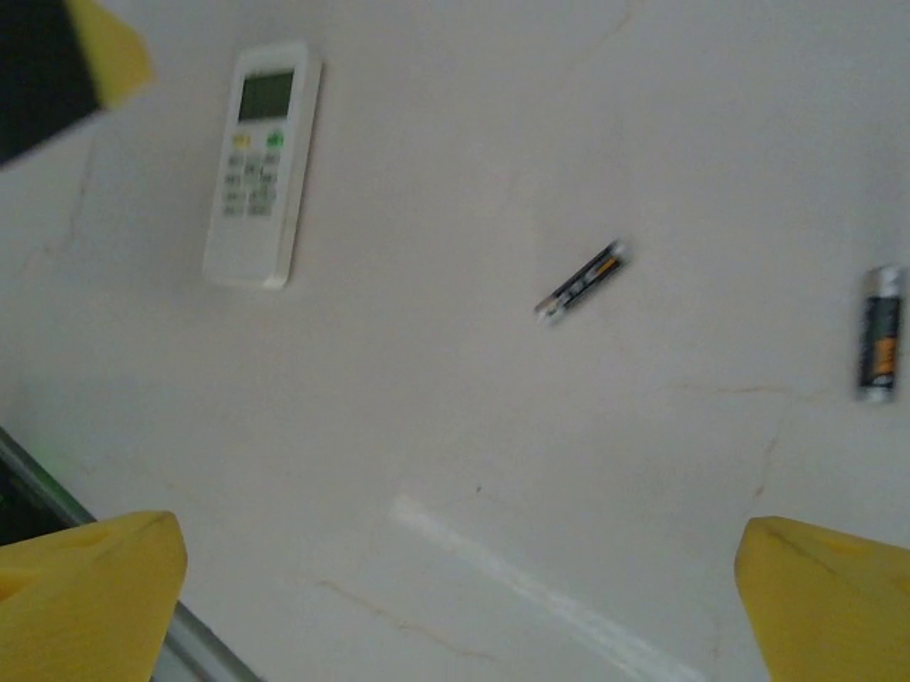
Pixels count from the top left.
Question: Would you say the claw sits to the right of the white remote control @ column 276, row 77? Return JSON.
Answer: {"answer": true}

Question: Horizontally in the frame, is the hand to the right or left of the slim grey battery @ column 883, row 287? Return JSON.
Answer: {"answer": "left"}

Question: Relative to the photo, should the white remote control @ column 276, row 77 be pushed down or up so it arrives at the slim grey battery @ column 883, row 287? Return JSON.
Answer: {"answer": "down"}

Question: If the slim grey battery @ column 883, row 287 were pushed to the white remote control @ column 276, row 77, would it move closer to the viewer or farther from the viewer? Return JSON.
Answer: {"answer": "farther"}

